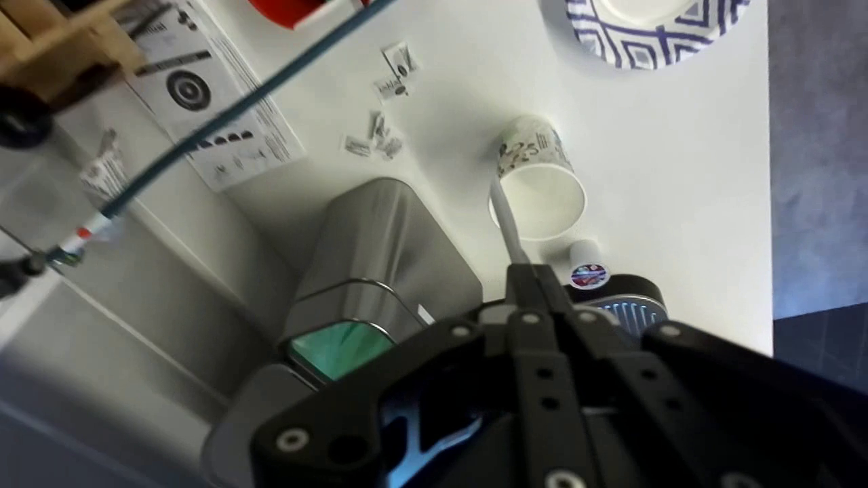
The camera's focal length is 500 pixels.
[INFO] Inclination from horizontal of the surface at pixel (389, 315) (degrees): 86 degrees
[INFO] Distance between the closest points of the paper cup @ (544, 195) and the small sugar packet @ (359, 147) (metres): 0.146 m
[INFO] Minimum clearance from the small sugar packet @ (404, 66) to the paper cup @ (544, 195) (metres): 0.099 m
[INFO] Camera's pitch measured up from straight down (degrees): 42 degrees
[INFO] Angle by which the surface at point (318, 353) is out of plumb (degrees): 14 degrees
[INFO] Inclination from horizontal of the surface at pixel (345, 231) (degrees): 90 degrees
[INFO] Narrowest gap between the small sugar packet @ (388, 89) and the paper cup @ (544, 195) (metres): 0.099 m
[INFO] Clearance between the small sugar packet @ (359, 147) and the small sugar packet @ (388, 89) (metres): 0.053 m
